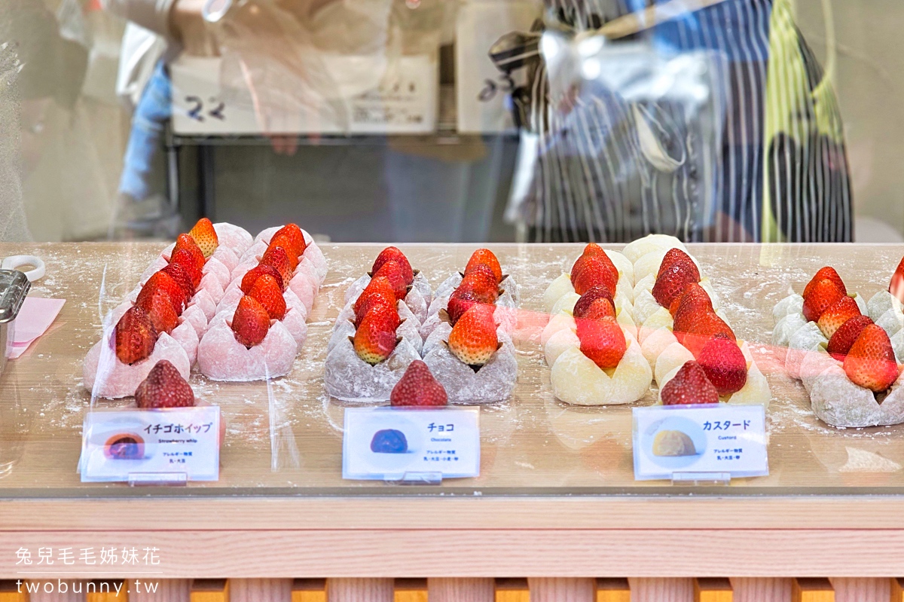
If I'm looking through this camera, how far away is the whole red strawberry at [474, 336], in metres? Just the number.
0.902
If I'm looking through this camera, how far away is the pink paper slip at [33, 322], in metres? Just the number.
1.015
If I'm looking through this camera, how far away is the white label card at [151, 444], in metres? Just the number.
0.795
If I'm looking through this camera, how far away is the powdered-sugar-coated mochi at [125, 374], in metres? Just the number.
0.891
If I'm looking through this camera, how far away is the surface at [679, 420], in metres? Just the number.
0.800
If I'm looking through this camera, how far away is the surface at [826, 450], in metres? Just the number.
0.841
